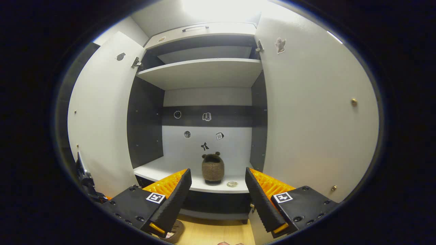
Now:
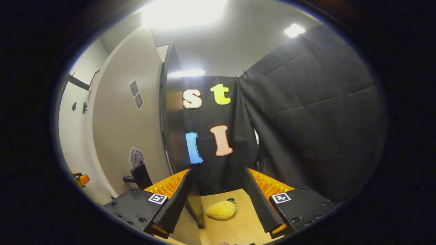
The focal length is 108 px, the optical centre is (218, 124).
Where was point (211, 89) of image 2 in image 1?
hidden
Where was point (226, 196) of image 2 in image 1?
hidden
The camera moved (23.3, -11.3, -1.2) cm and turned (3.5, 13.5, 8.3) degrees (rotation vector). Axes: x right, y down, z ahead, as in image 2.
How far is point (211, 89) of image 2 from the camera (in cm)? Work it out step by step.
In image 1: hidden, so can't triangulate
Depth by eye ~ 104.6 cm
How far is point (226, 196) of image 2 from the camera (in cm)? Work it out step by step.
In image 1: hidden, so can't triangulate
Depth by eye ~ 71.3 cm
